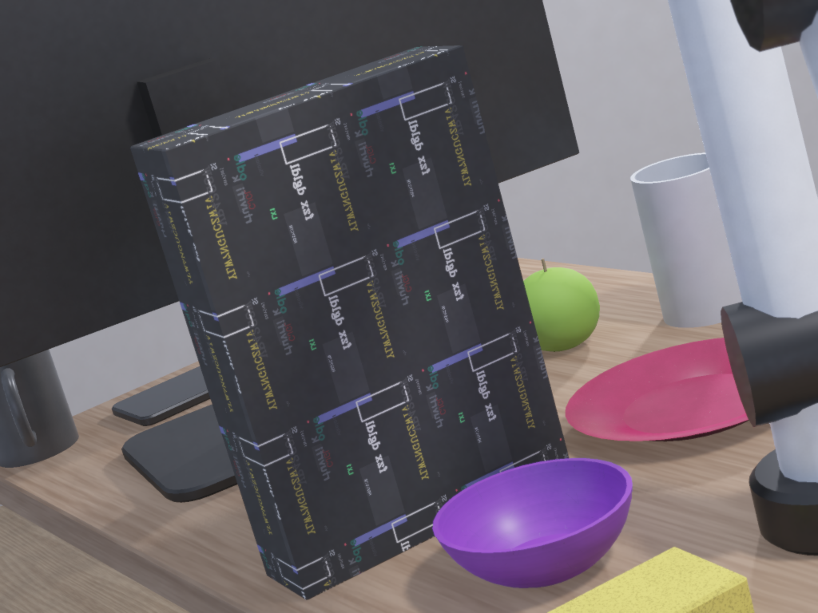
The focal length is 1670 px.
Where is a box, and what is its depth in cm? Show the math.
Pixel: (353, 308)
Edge pixels: (202, 374), (521, 272)
Size in pixels = √((521 - 202)² + (374 - 272)²) = 335 px
Physical size ≈ 20.0 cm
Depth = focal length × physical size / size in pixels = 1670 × 20.0 / 335 = 99.7 cm
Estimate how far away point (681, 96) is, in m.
3.574
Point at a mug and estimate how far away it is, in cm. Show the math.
Pixel: (685, 240)
Edge pixels: (667, 159), (706, 325)
Size in pixels = √((706 - 667)² + (325 - 159)²) = 171 px
Physical size ≈ 13.1 cm
Depth = focal length × physical size / size in pixels = 1670 × 13.1 / 171 = 127.9 cm
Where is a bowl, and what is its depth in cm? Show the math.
Pixel: (535, 519)
Edge pixels: (446, 551), (631, 498)
Size in pixels = √((631 - 446)² + (551 - 498)²) = 192 px
Physical size ≈ 10.1 cm
Depth = focal length × physical size / size in pixels = 1670 × 10.1 / 192 = 87.8 cm
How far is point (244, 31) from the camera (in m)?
1.205
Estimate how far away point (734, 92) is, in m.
0.819
